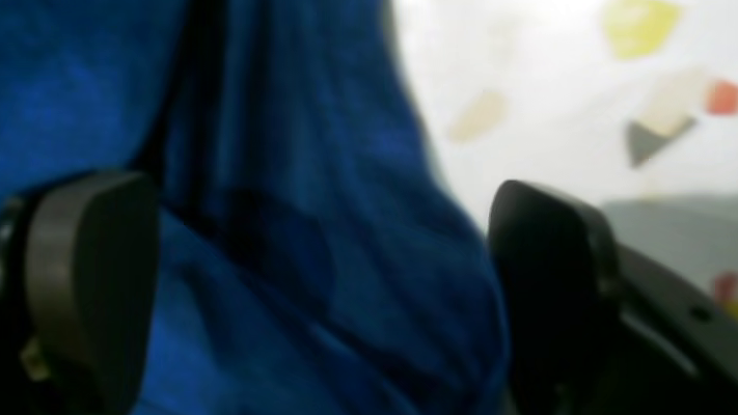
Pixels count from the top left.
[INFO] sensor-to-surface at [108, 54] distance (inches): 4.4
[INFO] true distance the surface at [203, 250] to the surface at [428, 30] (inches): 2.3
[INFO] lens-to-surface at [113, 62] distance (inches): 4.4
[INFO] closest between the surface at [428, 30] and the surface at [594, 409]: surface at [594, 409]
[INFO] range the surface at [594, 409] to the surface at [491, 138] (inches): 2.0
[INFO] the surface at [245, 43] range from camera (inches): 4.0
[INFO] the surface at [491, 138] depth value (inches): 4.3
